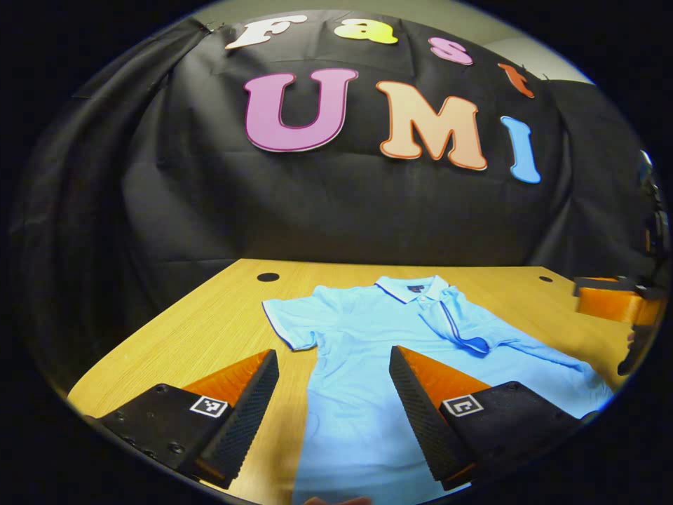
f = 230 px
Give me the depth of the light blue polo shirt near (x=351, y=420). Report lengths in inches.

6

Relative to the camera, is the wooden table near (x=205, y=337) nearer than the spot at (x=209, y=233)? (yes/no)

yes

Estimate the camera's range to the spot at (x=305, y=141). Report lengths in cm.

49

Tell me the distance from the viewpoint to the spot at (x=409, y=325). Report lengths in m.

0.32

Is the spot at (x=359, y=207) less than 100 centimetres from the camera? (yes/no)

yes

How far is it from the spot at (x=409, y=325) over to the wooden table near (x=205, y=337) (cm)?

30

